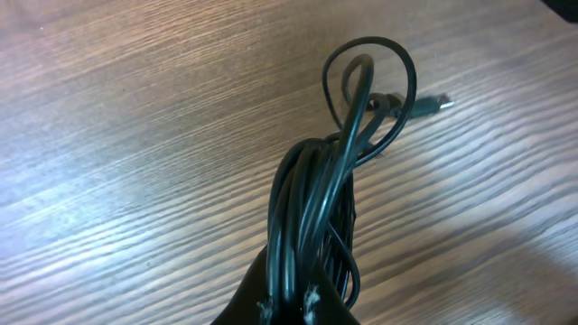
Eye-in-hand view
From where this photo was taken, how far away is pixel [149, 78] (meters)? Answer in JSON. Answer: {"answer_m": 0.237}
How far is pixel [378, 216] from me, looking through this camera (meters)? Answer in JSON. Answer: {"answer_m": 0.230}
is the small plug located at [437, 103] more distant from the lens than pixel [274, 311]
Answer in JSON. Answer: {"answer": true}
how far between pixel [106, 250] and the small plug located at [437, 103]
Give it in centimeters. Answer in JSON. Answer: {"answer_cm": 28.7}
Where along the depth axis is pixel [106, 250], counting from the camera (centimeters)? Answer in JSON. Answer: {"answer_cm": 21.7}
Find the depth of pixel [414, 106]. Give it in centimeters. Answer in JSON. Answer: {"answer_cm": 24.4}
